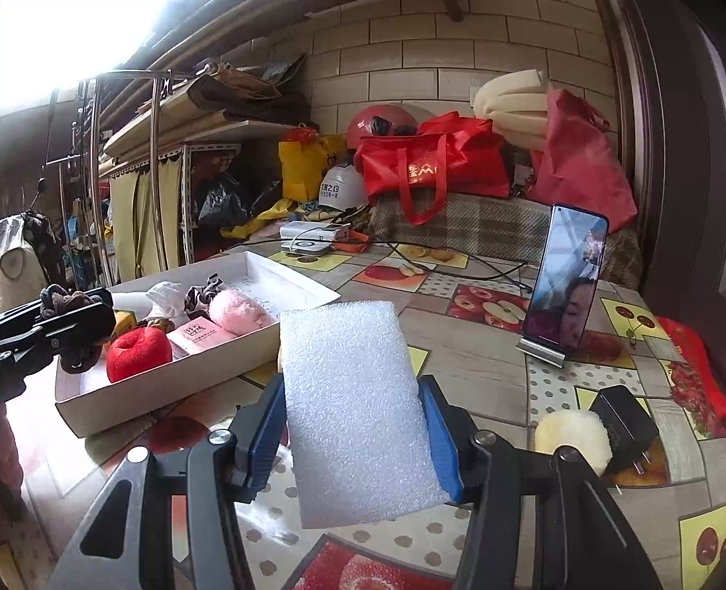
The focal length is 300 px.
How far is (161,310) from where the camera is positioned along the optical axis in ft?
0.875

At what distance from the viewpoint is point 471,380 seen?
248 millimetres

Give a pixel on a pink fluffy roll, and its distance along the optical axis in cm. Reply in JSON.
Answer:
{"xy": [236, 310], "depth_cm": 25.3}

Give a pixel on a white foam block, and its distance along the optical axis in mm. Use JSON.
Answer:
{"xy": [357, 411], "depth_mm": 100}

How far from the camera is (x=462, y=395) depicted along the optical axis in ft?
0.757

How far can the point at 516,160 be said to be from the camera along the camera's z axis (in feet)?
2.376

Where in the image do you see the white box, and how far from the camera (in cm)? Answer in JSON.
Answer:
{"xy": [174, 387], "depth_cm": 19.7}

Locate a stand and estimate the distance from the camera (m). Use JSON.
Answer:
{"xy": [541, 352], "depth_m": 0.269}

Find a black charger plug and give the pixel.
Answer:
(621,428)

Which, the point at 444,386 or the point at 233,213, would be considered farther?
the point at 233,213

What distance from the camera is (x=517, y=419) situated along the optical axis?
201mm

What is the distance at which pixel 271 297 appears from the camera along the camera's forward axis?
15.37 inches

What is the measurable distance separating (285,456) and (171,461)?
0.125m

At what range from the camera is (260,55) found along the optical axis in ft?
3.505

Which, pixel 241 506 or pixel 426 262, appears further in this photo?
pixel 426 262

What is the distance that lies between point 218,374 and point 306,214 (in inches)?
32.09

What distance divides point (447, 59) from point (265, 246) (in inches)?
36.56

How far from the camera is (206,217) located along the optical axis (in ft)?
3.275

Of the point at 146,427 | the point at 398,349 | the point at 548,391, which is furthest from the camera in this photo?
the point at 548,391

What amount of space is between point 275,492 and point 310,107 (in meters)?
1.335

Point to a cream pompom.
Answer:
[573, 440]

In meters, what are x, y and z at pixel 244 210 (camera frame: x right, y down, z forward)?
(-0.430, -0.310, 0.989)

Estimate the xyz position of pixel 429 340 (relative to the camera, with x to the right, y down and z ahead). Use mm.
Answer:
(71, 49, 309)
